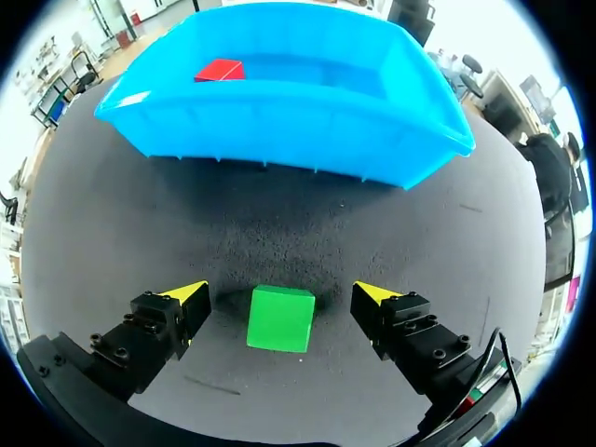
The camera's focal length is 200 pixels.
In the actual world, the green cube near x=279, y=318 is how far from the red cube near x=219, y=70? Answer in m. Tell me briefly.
About 0.177 meters.
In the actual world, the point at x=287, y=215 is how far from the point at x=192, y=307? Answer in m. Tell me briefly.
About 0.078 meters.
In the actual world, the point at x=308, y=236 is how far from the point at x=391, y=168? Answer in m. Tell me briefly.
About 0.068 meters.
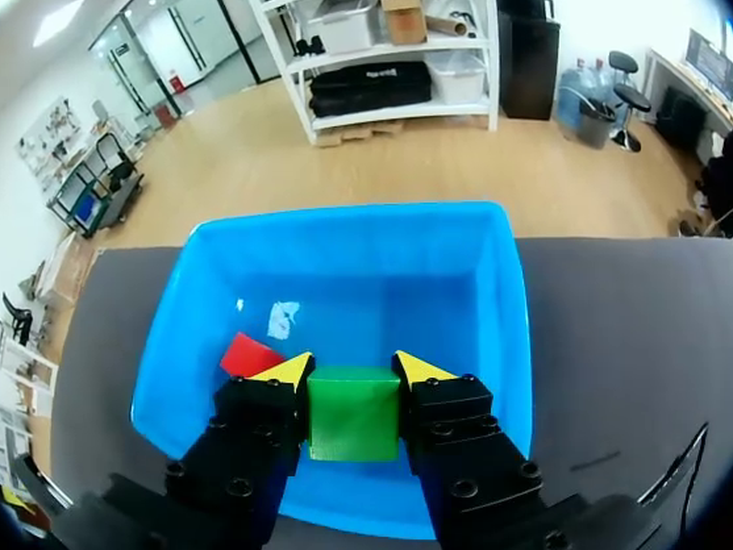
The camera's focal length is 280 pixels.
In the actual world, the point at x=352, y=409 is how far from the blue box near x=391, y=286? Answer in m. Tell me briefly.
About 0.127 meters.
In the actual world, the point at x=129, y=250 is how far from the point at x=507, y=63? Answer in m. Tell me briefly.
About 1.792 meters.
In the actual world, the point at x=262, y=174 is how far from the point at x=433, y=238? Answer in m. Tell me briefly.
About 1.644 meters.
